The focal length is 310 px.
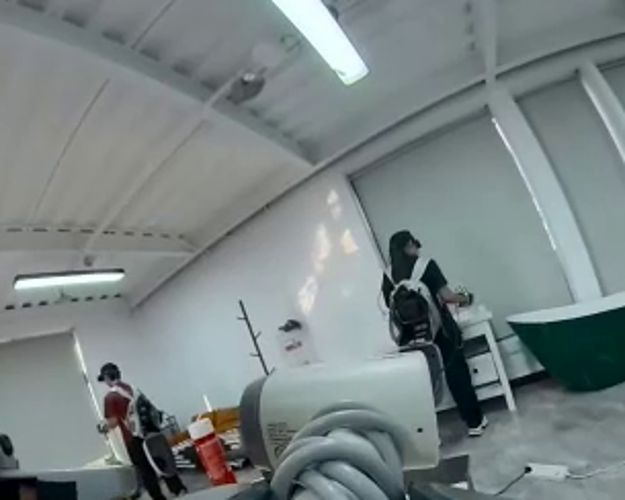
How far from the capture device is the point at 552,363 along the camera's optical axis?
70.80 inches

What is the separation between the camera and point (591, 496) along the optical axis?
72.0 cm

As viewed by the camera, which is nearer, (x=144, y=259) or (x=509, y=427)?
(x=509, y=427)

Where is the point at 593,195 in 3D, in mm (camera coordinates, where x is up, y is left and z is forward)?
(659, -2512, 2284)

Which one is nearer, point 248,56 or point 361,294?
point 248,56

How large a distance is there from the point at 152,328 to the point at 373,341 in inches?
140.98

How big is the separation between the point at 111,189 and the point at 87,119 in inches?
34.17

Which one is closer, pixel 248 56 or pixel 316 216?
pixel 248 56

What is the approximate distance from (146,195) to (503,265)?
3462 mm

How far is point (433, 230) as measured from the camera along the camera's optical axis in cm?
298.2

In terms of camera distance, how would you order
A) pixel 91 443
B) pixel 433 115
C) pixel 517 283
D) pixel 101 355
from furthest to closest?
pixel 101 355 > pixel 91 443 > pixel 433 115 > pixel 517 283

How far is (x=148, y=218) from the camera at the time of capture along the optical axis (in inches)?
131.08

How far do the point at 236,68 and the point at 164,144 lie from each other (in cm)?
84.8

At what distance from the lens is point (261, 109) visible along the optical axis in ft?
8.502

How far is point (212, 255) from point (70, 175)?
210.6 cm

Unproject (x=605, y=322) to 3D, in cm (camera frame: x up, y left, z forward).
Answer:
(-36.2, -194.4, 152.5)

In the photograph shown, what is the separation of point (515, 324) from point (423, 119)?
2156 millimetres

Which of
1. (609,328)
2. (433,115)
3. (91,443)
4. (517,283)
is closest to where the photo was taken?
(609,328)

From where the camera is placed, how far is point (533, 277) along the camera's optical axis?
2487mm

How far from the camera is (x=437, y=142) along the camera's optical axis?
3.081 m

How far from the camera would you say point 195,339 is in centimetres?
414.9

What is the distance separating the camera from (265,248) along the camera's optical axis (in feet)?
12.281

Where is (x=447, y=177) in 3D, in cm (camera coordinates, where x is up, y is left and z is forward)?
(76.5, -131.1, 298.6)
